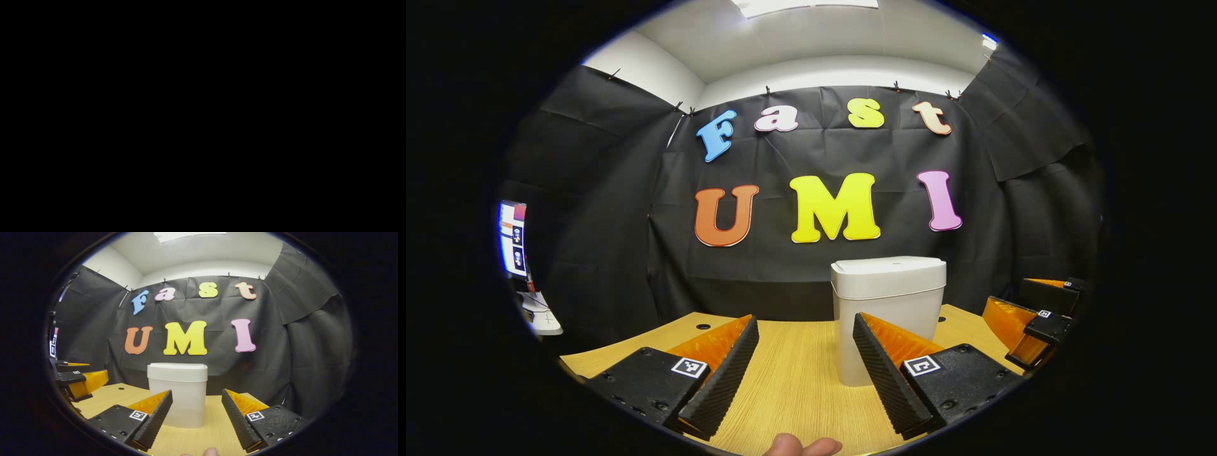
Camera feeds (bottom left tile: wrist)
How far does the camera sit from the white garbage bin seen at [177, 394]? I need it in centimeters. 27.6 cm
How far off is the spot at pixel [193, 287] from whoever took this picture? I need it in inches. 37.9 in
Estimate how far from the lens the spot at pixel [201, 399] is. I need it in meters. 0.288 m
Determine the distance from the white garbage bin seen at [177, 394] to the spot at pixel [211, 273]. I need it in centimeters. 144.1 cm
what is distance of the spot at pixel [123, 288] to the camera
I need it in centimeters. 95.3 cm
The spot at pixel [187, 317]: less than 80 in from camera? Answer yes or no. yes
